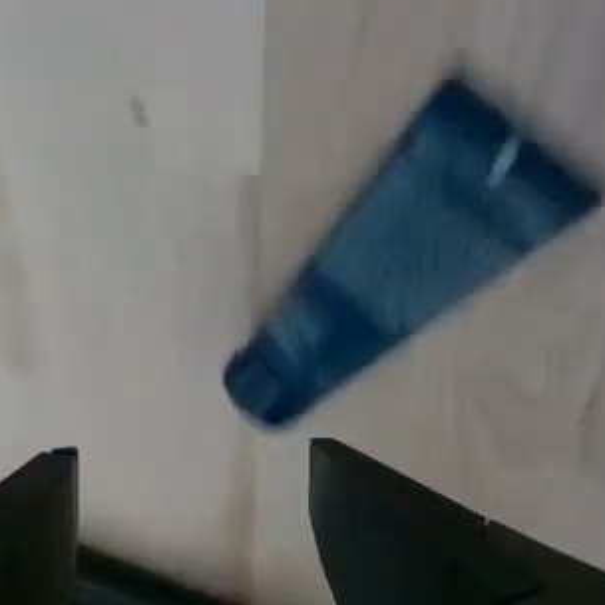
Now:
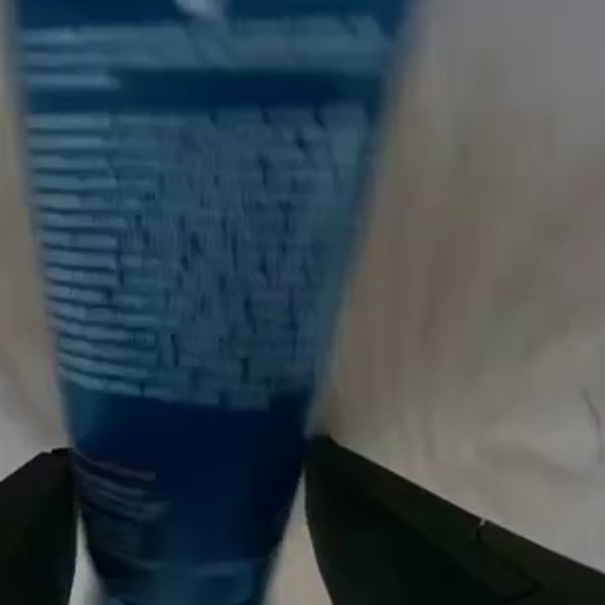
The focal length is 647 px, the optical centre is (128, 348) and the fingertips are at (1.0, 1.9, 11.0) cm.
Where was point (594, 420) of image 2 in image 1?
[549, 371]
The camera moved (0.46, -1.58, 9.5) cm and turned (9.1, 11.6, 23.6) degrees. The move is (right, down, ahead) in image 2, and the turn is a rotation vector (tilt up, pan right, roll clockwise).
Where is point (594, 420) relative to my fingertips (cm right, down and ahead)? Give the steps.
Same point in image 1: (549, 371)
Lens distortion: small
Corrected for the turn = (549, 371) rotated by (-9.1, -11.6, -23.6) degrees = (382, 335)
Disparity in x = 382 - 594 = -212 px
Pixels from centre = 382 - 128 = 254 px
Depth = (focal length × move right - pixels from centre × move ahead) / disparity = (647 × 0.46 - 254 × 9.5) / (-212) = (297.62 - 2413) / (-212) = -2115.38 / (-212) = 10.0 cm
Right of the camera = (x - centre x) × depth / focal length = (594 - 128) × 10.0 / 647 = 7.2 cm
Down from the camera = (y - centre y) × depth / focal length = (420 - 348) × 10.0 / 647 = 1.1 cm
Offset = (right, down, depth) - fingertips = (7.2, 1.1, 10.0) - (1.0, 1.9, 11.0) = (6.2, -0.8, -1.0) cm
Between the fingers? no
